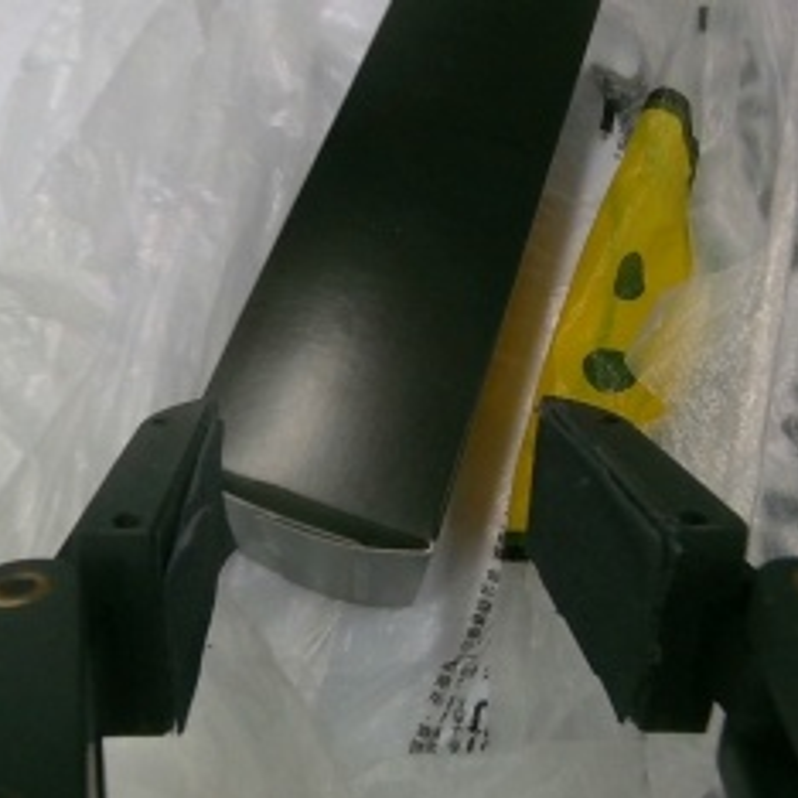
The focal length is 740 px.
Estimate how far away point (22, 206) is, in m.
0.22
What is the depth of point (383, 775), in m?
0.15
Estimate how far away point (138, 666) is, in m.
0.07
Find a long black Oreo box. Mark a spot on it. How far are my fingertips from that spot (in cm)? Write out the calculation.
Where the fingertips would meet: pixel (370, 458), depth ≈ 11.4 cm
Long black Oreo box: pixel (349, 373), depth ≈ 13.6 cm
Ahead = object depth - fingertip depth = 13.6 - 11.4 = 2.2 cm
Right of the fingertips ≈ -0.2 cm
Down from the fingertips ≈ -1.4 cm
Distance = √(ahead² + right² + down²) = √(2.2² + (-0.2)² + (-1.4)²) = 2.6 cm
